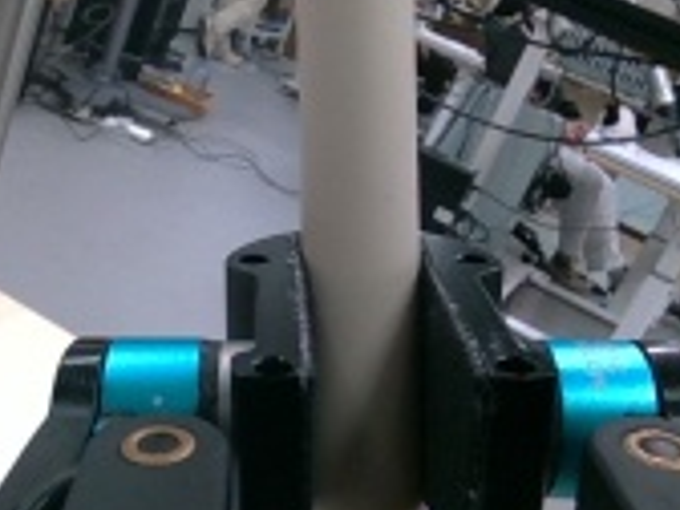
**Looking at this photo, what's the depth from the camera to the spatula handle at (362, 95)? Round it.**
9 centimetres

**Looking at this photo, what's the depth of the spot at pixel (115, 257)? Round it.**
231 centimetres

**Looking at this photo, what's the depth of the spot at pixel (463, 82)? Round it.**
354 centimetres

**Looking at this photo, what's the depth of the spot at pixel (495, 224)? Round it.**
329 centimetres

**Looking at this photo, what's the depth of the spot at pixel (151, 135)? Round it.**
343 centimetres

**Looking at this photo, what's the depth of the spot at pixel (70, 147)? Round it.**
294 centimetres

